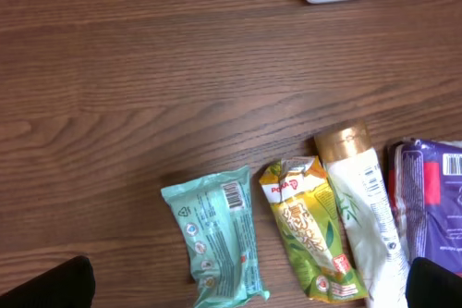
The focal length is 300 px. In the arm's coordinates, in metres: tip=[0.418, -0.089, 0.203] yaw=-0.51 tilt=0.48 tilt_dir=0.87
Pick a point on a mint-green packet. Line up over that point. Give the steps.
Mint-green packet: pixel (209, 202)
Going straight down, the gripper lands at: (225, 207)
Offset right in the image ≈ -0.015 m
Offset up in the image ≈ 0.004 m
Image right, in the arm's axes = (cos(yaw), sin(yaw)) = (cos(-0.51), sin(-0.51)) = (0.873, -0.488)
Image up, in the arm's axes = (-sin(yaw), cos(yaw)) = (0.488, 0.873)
Move = offset right * image right + offset up * image up = -0.015 * (0.873, -0.488) + 0.004 * (0.488, 0.873) = (-0.011, 0.011) m
Target = tip + move = (0.418, -0.089) + (-0.011, 0.011) = (0.407, -0.078) m
Length of the move = sqrt((-0.011)^2 + 0.011^2) = 0.016 m
Already lined up (within 0.02 m)? 0.016 < 0.02, so yes
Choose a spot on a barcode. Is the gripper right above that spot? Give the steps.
Barcode: pixel (461, 163)
Going straight down, the gripper lands at: (225, 207)
Offset right in the image ≈ 0.208 m
Offset up in the image ≈ 0.043 m
Image right, in the arm's axes = (cos(yaw), sin(yaw)) = (cos(-0.51), sin(-0.51)) = (0.873, -0.488)
Image up, in the arm's axes = (-sin(yaw), cos(yaw)) = (0.488, 0.873)
Move = offset right * image right + offset up * image up = 0.208 * (0.873, -0.488) + 0.043 * (0.488, 0.873) = (0.203, -0.064) m
Target = tip + move = (0.418, -0.089) + (0.203, -0.064) = (0.621, -0.153) m
Length of the move = sqrt(0.203^2 + (-0.064)^2) = 0.213 m
Lined up (within 0.02 m)? 0.213 >= 0.02, so no
